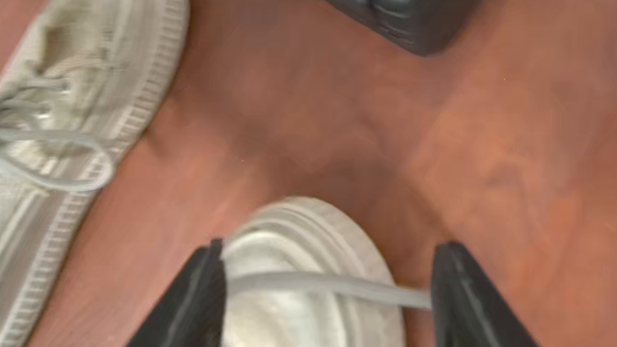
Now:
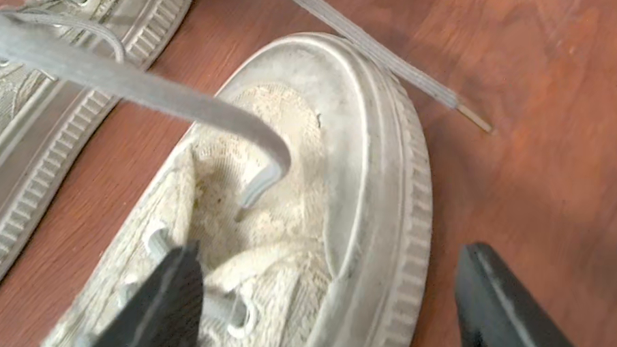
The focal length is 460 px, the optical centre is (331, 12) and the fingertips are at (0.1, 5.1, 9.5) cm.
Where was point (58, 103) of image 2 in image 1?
[52, 198]
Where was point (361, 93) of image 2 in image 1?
[343, 329]
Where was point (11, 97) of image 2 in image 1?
[6, 202]
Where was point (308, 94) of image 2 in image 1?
[294, 325]
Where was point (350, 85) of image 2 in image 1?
[333, 316]
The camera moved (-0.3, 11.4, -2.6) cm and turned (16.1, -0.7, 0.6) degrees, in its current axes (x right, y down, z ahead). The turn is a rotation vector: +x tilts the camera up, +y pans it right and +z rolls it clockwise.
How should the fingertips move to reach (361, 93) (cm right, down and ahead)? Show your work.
In image 1: (343, 329)
Lens distortion: small
Without the rotation = (343, 329) rotated by (-16.1, 0.7, -0.6) degrees = (358, 573)
Parallax in y = 573 - 93 = 480 px
Pixels from centre = 573 - 12 = 561 px
Depth = (focal length * move down - pixels from centre * move ahead) / parallax = (460 * 11.4 - 561 * (-2.6)) / 480 = (5244 - (-1458.6)) / 480 = 6702.6 / 480 = 14.0 cm
Right of the camera ≈ 0.9 cm
Down from the camera ≈ 2.3 cm
From the fingertips = (right, down, depth) - fingertips = (0.9, 2.3, 14.0) - (0.1, 5.1, 9.5) = (0.8, -2.8, 4.5) cm
Between the fingers? no
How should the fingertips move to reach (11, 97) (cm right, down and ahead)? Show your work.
In image 1: (6, 202)
Lens distortion: small
Without the rotation = (6, 202) rotated by (-16.1, 0.7, -0.6) degrees = (-40, 380)
Parallax in y = 380 - 97 = 283 px
Pixels from centre = 380 - 12 = 368 px
Depth = (focal length * move down - pixels from centre * move ahead) / parallax = (460 * 11.4 - 368 * (-2.6)) / 283 = (5244 - (-956.8)) / 283 = 6200.8 / 283 = 21.9 cm
Right of the camera ≈ -15.2 cm
Down from the camera ≈ 3.8 cm
From the fingertips = (right, down, depth) - fingertips = (-15.2, 3.8, 21.9) - (0.1, 5.1, 9.5) = (-15.3, -1.3, 12.4) cm
Between the fingers? no
